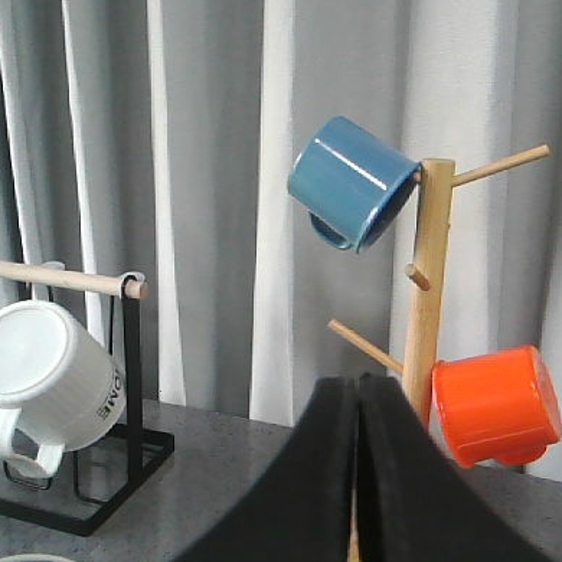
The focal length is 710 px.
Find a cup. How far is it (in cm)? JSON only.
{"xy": [353, 183], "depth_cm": 46.0}
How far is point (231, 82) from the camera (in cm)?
66.6
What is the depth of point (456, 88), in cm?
58.5
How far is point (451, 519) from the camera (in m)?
0.073
